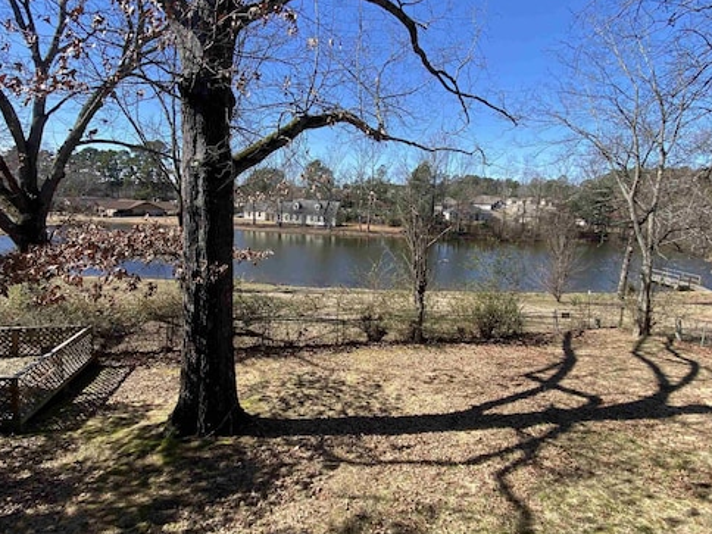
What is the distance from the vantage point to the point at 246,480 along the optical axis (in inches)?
158

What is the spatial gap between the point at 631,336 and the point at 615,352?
1689mm

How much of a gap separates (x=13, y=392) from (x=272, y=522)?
349 cm

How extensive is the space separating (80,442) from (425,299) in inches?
296

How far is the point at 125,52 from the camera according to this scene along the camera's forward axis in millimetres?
3784

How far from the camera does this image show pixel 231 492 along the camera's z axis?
384cm

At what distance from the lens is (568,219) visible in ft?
64.3

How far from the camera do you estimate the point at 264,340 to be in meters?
8.96

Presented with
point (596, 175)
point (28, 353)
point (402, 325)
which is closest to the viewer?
point (28, 353)

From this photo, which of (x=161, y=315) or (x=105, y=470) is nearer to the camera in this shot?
(x=105, y=470)

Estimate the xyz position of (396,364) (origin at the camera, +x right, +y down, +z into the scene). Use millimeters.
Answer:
(656, 1583, 7715)

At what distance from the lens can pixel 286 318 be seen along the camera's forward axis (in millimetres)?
9228

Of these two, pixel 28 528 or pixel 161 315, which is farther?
pixel 161 315

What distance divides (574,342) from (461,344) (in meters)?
2.32

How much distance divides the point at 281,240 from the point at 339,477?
109 ft

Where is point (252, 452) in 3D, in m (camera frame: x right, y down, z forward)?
(-0.99, 1.76, 4.48)

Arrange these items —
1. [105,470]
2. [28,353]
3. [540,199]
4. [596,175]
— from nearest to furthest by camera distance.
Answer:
[105,470], [28,353], [596,175], [540,199]

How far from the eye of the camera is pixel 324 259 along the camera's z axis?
26982 mm

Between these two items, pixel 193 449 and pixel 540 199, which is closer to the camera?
pixel 193 449

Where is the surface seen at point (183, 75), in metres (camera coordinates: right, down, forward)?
(-1.43, -1.58, 3.82)

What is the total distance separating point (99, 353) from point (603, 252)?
35.8 m

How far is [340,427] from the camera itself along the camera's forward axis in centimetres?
512

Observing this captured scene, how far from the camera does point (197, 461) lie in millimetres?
4274
